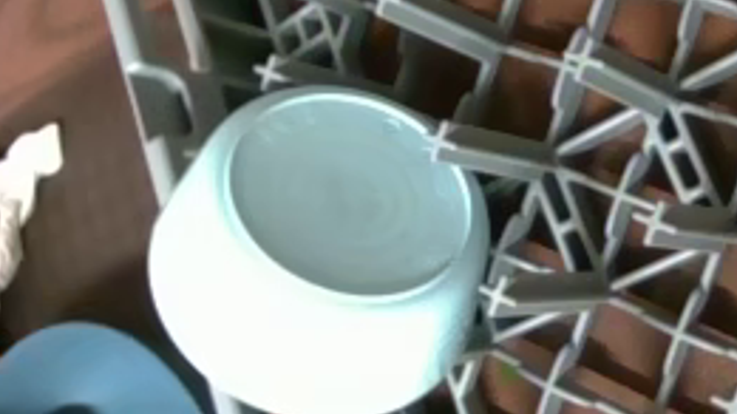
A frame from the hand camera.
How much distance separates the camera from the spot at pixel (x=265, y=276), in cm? ~28.0cm
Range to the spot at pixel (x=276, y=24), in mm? ~429mm
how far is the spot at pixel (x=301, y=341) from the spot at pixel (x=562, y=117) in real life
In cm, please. ~13.4cm
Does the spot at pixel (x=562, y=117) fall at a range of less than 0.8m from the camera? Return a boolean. True
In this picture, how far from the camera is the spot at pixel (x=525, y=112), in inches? ~14.2in
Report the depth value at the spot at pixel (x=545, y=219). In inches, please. ~13.8in
